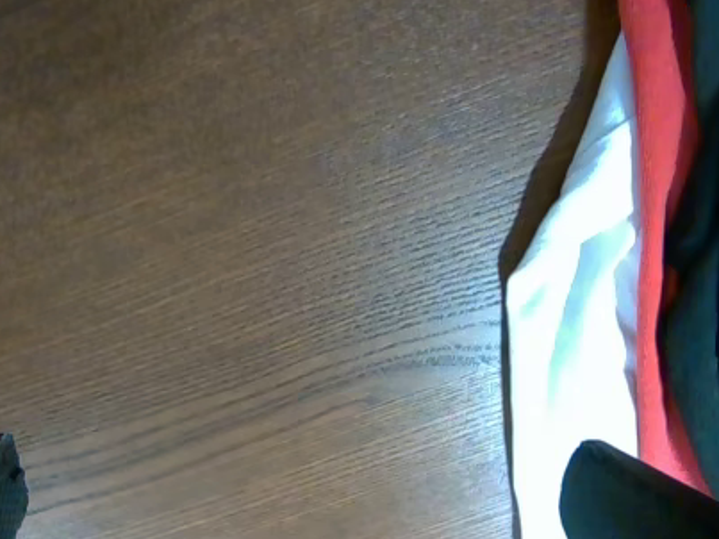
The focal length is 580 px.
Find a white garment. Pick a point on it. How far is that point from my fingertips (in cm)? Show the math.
Where the fingertips would meet: pixel (291, 467), depth ~ 9.5 cm
White garment: pixel (573, 282), depth ~ 21.2 cm
Ahead = object depth - fingertip depth = 21.2 - 9.5 = 11.7 cm
Right of the fingertips ~ 10.3 cm
Down from the fingertips ~ -2.4 cm
Distance = sqrt(ahead**2 + right**2 + down**2) = sqrt(11.7**2 + 10.3**2 + (-2.4)**2) = 15.8 cm
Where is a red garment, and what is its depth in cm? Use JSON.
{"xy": [652, 0], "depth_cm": 17.3}
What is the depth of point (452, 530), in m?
0.25
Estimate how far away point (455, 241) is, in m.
0.21
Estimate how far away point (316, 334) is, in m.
0.22
